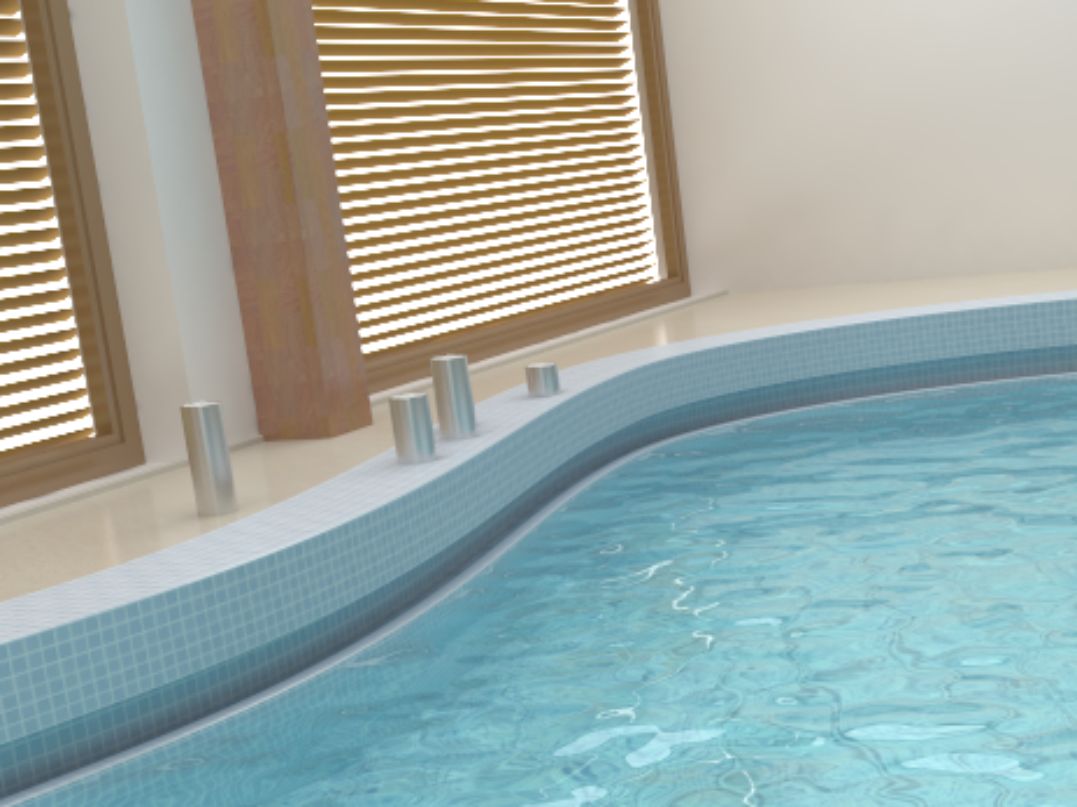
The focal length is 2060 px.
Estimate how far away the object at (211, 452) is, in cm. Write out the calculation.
Edge pixels: (198, 402), (218, 515)
Physical size ≈ 33.3 cm
Size in the image = √((218 - 198)² + (515 - 402)²) = 115 px
Depth = focal length × physical size / size in the image = 2060 × 33.3 / 115 = 596.5 cm
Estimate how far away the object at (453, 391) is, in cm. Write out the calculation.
Edge pixels: (447, 354), (459, 438)
Physical size ≈ 26.8 cm
Size in the image = √((459 - 447)² + (438 - 354)²) = 85 px
Depth = focal length × physical size / size in the image = 2060 × 26.8 / 85 = 649.5 cm
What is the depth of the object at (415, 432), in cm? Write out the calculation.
Edge pixels: (408, 392), (417, 462)
Physical size ≈ 20.7 cm
Size in the image = √((417 - 408)² + (462 - 392)²) = 71 px
Depth = focal length × physical size / size in the image = 2060 × 20.7 / 71 = 600.6 cm
